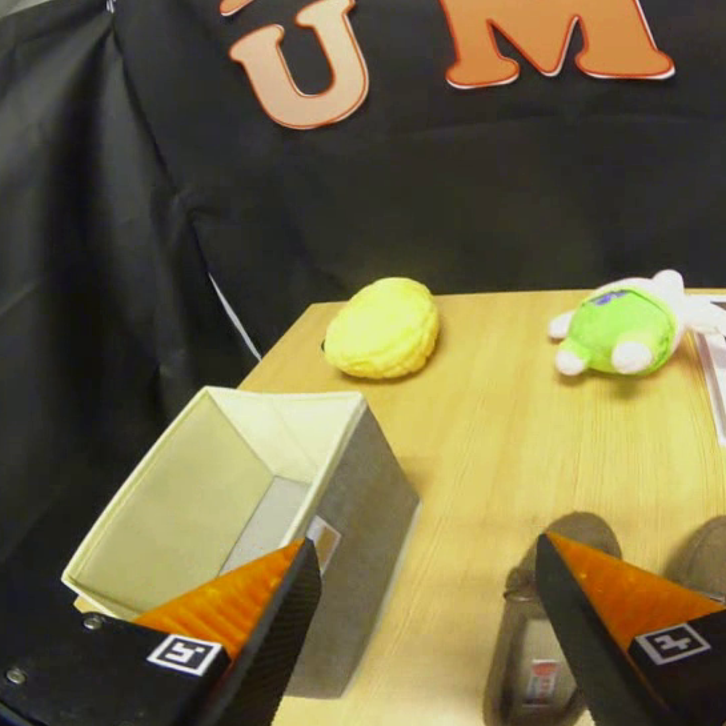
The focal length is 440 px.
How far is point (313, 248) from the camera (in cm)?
92.5
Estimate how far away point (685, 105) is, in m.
0.458
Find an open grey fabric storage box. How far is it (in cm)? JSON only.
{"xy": [252, 506], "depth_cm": 45.1}
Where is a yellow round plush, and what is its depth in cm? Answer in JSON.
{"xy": [382, 328], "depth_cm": 54.9}
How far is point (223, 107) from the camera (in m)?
0.710
